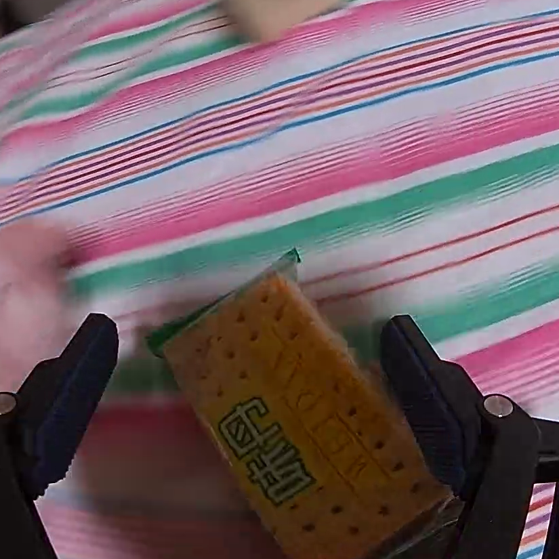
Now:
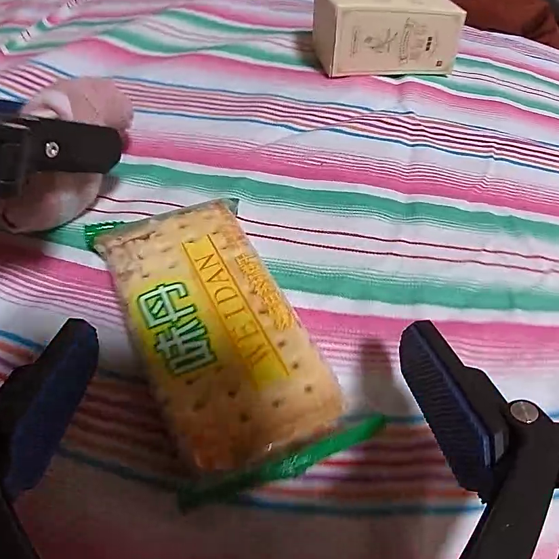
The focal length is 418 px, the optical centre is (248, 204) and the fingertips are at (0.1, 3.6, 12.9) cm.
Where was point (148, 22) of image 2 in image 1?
[60, 78]
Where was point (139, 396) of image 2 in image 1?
[245, 529]
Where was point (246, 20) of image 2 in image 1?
[154, 18]
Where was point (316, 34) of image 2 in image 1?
[227, 3]
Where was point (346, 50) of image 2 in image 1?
[267, 8]
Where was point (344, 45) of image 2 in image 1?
[262, 4]
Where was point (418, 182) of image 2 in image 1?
[408, 155]
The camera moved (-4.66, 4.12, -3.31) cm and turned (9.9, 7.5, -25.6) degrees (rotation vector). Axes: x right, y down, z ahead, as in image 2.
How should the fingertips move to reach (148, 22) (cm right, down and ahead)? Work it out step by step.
In image 1: (60, 78)
Lens distortion: large, but it mostly cancels out here
Corrected for the turn = (60, 78) rotated by (-9.9, -7.5, 25.6) degrees = (64, 66)
Parallax in x = 64 - 148 = -84 px
Pixels from centre = 64 - 248 = -184 px
Depth = (focal length * move right - pixels from centre * move ahead) / parallax = (418 * (-4.66) - (-184) * (-3.31)) / (-84) = (-1947.88 - 609.04) / (-84) = -2556.92 / (-84) = 30.4 cm
Right of the camera ~ -8.0 cm
Down from the camera ~ -14.7 cm
Offset = (right, down, depth) - fingertips = (-8.0, -14.7, 30.4) - (0.1, 3.6, 12.9) = (-8.1, -18.3, 17.5) cm
Is that point where the fingertips would close? no
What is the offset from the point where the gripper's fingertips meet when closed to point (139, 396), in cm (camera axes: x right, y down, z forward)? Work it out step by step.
In image 1: (245, 529)
Lens distortion: too large to triangulate
Depth ~ 11.5 cm
Right of the camera ~ -3.3 cm
Down from the camera ~ 5.8 cm
Offset = (right, down, depth) - fingertips = (-3.3, 5.8, 11.5) - (0.1, 3.6, 12.9) = (-3.4, 2.2, -1.4) cm
Is that point where the fingertips would close? maybe
